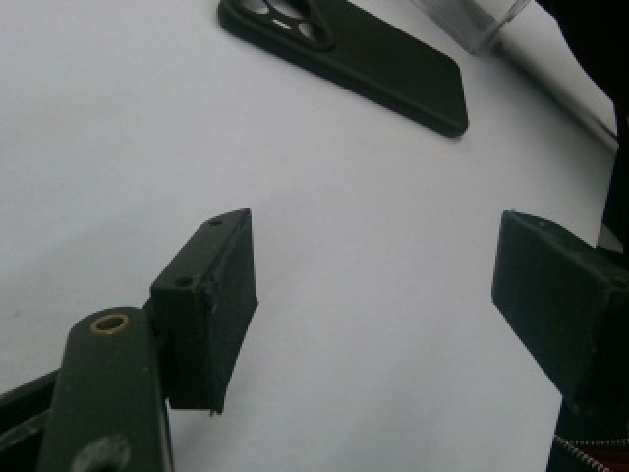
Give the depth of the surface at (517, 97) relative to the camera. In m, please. 0.341 m
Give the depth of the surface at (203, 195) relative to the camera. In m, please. 0.175 m
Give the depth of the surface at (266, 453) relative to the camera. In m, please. 0.138 m
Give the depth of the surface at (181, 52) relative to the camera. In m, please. 0.208 m
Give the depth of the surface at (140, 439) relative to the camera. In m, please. 0.048 m
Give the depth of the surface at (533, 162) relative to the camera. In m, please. 0.302 m
